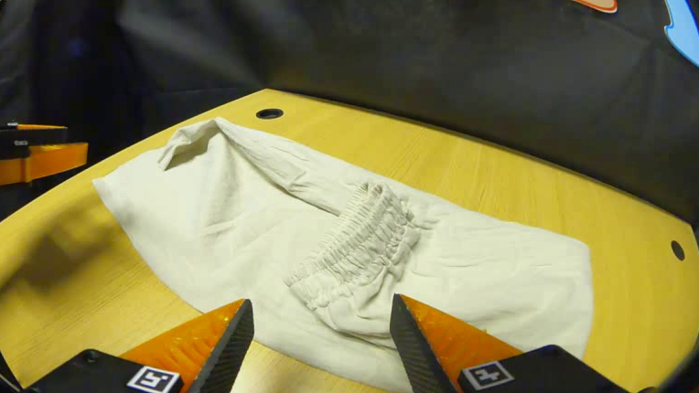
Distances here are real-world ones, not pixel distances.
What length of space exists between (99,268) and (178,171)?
0.23 meters

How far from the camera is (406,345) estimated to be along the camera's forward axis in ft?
0.39

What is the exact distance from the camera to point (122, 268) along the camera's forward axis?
273 millimetres

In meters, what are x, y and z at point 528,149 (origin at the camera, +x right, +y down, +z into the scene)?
(0.356, -0.099, 0.497)

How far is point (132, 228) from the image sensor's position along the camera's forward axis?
1.082 ft

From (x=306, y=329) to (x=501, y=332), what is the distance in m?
0.17

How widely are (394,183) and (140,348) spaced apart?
0.36 metres

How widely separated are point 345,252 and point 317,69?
1.654 ft

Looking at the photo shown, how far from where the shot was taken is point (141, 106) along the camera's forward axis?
911 millimetres

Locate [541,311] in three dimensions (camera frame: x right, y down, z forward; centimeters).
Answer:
(16.8, 11.3, 19.6)

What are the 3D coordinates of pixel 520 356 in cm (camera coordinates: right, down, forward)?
(6.2, 6.4, 7.6)

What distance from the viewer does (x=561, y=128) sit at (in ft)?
1.40

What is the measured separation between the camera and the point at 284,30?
1.779ft

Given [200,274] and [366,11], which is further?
[366,11]

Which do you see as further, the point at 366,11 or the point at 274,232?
the point at 366,11

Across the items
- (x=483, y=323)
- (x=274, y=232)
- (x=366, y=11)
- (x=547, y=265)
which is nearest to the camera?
(x=483, y=323)

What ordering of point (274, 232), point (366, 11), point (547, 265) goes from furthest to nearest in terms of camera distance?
point (366, 11)
point (274, 232)
point (547, 265)

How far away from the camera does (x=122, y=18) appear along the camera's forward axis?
0.58 m

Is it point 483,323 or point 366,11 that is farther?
point 366,11

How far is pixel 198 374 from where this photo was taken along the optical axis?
7.4 centimetres

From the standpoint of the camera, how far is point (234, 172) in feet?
1.36

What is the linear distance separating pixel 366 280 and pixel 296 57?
0.57 meters

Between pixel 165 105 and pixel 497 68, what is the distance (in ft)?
3.45
